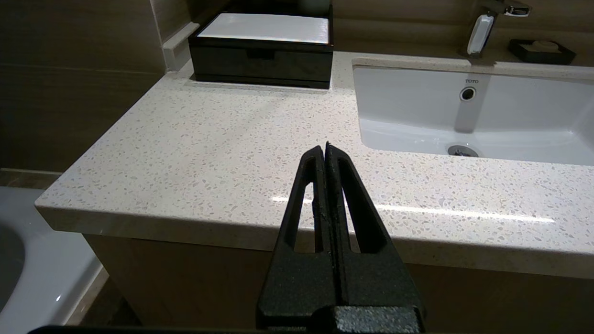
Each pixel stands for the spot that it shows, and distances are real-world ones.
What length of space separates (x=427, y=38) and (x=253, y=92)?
467 mm

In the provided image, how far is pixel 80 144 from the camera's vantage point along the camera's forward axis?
0.764 meters

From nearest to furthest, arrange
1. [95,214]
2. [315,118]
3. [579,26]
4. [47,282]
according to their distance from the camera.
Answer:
[95,214] < [315,118] < [47,282] < [579,26]

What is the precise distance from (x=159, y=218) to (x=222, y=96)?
233mm

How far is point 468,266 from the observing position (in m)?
0.278

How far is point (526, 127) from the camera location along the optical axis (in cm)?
60.1

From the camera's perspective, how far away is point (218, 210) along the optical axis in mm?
287

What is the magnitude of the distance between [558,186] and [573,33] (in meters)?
0.594

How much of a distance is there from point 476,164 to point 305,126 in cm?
20.0

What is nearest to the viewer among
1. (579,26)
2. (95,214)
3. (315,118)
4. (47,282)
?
(95,214)

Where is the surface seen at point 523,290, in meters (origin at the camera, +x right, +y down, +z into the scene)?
(0.233, 0.127, 0.314)

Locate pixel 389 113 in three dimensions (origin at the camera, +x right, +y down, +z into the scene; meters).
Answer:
(0.189, -0.109, 0.638)

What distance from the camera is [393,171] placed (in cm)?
32.9

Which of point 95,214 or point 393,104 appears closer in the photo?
point 95,214

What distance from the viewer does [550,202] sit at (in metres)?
0.293

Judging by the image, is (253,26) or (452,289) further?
(253,26)

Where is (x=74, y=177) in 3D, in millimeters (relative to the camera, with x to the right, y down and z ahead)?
(-231, 11, 323)

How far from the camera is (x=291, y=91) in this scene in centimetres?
47.7

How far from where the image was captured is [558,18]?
0.671 m

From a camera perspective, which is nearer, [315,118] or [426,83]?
[315,118]

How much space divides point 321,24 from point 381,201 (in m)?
0.369

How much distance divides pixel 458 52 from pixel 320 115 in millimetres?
423

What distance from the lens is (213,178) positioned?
0.319m
